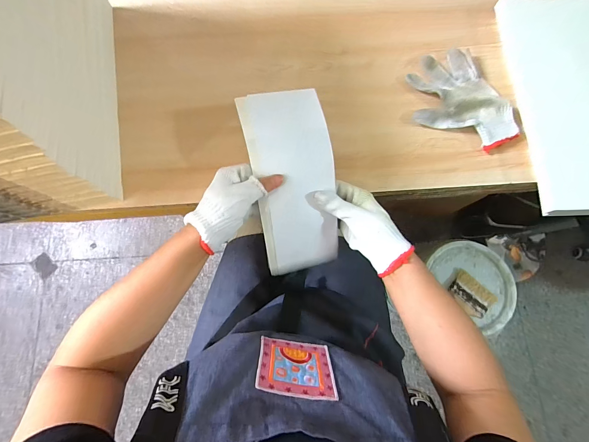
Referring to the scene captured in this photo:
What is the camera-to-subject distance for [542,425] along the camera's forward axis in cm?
108.4

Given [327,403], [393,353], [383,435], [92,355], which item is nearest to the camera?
[383,435]

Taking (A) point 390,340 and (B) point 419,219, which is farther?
(B) point 419,219

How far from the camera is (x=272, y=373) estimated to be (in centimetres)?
29.0

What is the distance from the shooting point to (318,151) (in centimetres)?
36.9

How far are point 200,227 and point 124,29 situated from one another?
43.3 cm

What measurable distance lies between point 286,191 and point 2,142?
0.933ft

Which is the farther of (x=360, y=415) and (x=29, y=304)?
(x=29, y=304)

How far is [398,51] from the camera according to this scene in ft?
1.631

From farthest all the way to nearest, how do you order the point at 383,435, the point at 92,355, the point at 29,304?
the point at 29,304
the point at 92,355
the point at 383,435

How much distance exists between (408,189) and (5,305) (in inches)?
61.51

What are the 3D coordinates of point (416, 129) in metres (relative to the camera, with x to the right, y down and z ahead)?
(0.198, -0.148, 0.462)

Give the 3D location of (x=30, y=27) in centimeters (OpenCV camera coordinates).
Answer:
(-29.9, -21.9, 32.2)

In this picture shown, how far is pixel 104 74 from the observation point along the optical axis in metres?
0.452

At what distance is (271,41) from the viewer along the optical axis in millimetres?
494

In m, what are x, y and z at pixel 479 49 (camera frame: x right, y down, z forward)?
(0.320, -0.296, 0.490)

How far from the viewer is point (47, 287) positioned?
1.166 meters

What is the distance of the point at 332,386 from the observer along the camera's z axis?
0.290 metres

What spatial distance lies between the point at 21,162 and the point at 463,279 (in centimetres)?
88.0

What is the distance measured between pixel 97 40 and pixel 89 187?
267 millimetres

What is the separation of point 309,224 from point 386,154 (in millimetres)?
178

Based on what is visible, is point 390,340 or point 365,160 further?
point 390,340

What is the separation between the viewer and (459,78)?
18.63 inches
